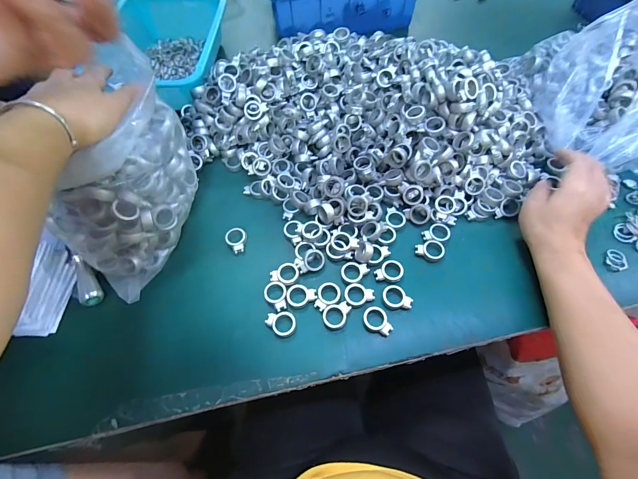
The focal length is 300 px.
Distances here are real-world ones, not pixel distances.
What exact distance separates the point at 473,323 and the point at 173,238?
1.211ft

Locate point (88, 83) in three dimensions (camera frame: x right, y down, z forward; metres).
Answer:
(-0.229, -0.155, 0.299)

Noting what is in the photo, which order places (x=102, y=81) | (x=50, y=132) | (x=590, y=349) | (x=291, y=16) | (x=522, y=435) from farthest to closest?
(x=522, y=435) → (x=291, y=16) → (x=102, y=81) → (x=590, y=349) → (x=50, y=132)

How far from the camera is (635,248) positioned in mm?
367

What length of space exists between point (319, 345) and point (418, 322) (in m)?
0.114

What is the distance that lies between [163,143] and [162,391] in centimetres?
26.3

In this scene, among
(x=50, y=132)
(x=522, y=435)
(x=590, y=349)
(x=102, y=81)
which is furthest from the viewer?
(x=522, y=435)

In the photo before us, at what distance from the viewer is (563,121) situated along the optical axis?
0.394m

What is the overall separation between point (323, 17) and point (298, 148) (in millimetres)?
322

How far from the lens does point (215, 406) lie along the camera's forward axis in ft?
1.001

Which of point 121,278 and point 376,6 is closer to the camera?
point 121,278

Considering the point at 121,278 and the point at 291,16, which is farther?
the point at 291,16

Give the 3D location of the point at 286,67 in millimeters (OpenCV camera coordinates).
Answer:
(-48, -253, 440)

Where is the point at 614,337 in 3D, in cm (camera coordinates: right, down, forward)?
(26.4, 8.8, 26.5)

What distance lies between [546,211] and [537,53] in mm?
302

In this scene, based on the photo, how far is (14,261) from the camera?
180 millimetres

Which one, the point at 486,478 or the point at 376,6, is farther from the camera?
the point at 376,6

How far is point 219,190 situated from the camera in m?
0.427

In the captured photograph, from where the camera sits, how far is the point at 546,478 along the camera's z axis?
80.8 cm

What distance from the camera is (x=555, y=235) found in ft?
1.048

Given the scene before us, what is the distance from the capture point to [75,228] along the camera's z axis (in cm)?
31.9

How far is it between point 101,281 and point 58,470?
0.210m

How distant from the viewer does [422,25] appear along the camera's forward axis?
0.657 m
